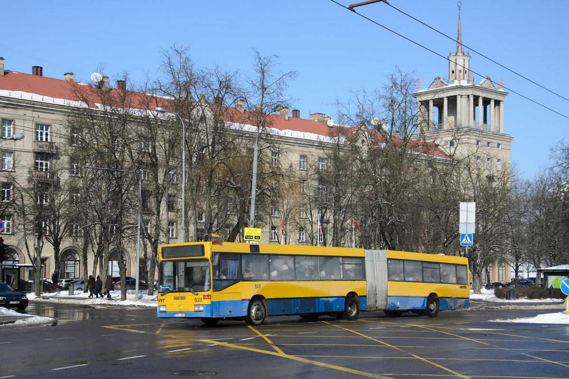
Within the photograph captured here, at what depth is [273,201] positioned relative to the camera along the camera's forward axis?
41312 millimetres

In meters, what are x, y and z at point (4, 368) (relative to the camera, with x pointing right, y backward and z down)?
(-4.77, -11.45, 3.06)

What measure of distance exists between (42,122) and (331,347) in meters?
50.8

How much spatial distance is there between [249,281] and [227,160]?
19.0 meters

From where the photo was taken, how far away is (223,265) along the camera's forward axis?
2105 centimetres

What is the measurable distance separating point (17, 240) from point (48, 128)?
10281mm

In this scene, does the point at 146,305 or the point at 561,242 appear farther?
the point at 561,242

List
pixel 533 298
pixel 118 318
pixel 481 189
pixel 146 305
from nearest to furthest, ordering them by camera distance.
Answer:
pixel 118 318
pixel 146 305
pixel 533 298
pixel 481 189

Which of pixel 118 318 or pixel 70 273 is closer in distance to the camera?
pixel 118 318

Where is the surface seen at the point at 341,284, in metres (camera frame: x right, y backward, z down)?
(2.11, -24.80, 3.53)

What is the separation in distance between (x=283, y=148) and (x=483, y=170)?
86.4 ft

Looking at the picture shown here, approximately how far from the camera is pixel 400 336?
17.9 m

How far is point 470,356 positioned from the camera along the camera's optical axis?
13.6m

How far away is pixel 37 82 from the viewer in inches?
2483

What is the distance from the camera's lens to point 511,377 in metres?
11.0

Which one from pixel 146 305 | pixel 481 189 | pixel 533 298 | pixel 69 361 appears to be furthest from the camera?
pixel 481 189

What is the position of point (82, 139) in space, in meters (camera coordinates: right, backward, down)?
(-11.69, -38.91, -2.90)

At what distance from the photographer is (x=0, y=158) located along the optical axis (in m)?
56.4

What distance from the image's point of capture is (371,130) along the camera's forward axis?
41281 millimetres

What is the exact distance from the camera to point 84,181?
1704 inches

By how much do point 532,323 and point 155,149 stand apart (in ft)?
78.7

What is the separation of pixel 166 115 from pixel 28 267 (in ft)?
85.9

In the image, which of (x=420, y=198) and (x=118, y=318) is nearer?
(x=118, y=318)
